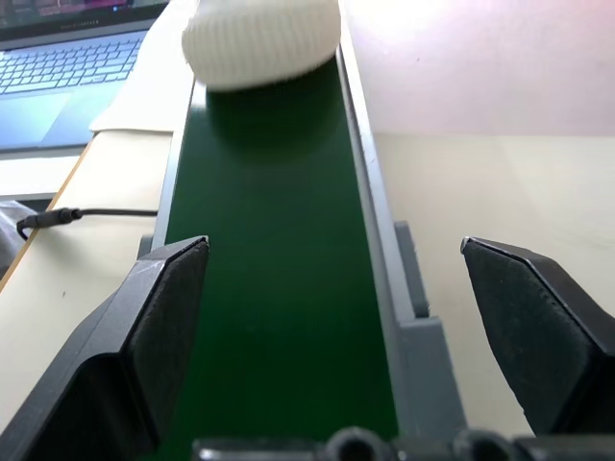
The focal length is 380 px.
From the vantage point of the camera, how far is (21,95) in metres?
0.48

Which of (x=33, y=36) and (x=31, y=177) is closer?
(x=31, y=177)

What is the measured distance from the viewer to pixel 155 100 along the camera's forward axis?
0.997 feet

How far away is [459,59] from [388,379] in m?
0.24

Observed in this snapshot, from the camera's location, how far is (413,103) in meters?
0.24

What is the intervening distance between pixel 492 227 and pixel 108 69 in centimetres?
49.3

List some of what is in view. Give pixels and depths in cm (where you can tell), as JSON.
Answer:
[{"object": "green conveyor belt", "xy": [280, 241]}, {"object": "shoe", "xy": [261, 39], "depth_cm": 19.0}]

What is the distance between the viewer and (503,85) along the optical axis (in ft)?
0.80

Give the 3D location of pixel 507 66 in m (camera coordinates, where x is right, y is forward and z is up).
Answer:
(0.136, 0.254, 0.113)

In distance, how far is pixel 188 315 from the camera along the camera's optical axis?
0.277 ft

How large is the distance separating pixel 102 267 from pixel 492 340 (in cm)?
21.0

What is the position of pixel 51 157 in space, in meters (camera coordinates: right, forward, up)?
(-0.275, 0.403, 0.081)

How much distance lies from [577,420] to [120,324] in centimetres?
7.8

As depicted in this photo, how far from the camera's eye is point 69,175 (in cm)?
27.1

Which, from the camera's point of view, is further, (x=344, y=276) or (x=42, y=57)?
(x=42, y=57)

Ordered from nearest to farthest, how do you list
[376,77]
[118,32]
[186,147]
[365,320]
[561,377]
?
[561,377] → [365,320] → [186,147] → [376,77] → [118,32]

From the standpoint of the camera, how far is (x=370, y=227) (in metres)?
0.15

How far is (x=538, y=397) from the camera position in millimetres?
70
